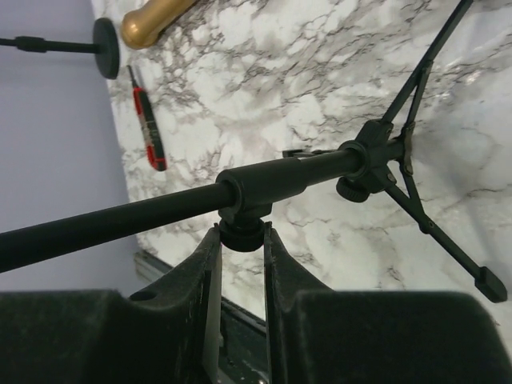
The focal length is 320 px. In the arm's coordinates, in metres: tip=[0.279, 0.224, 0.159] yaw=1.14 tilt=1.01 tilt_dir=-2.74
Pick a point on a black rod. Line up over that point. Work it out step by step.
Black rod: at (43, 242)
Spot straight below the gripper: (343, 202)
Offset right in the image: about 0.007 m (measured in the arm's xy plane; from this camera angle, the point appears left of the landing spot)
Offset up in the image: about 0.022 m (measured in the arm's xy plane; from this camera angle, the point appears below the landing spot)
Image right, in the arm's axes = (cos(yaw), sin(yaw)) = (cos(1.14), sin(1.14)) = (0.418, 0.909)
Image up, in the arm's axes = (-sin(yaw), cos(yaw)) = (-0.909, 0.418)
Move = offset right * image right + offset up * image up = 0.007 * (0.418, 0.909) + 0.022 * (-0.909, 0.418) = (-0.017, 0.016) m
New position = tip + move = (0.279, 0.224) + (-0.017, 0.016) = (0.262, 0.240) m
Length of the move = sqrt((-0.017)^2 + 0.016^2) = 0.023 m
Already lined up (within 0.02 m)? 0.023 >= 0.02, so no
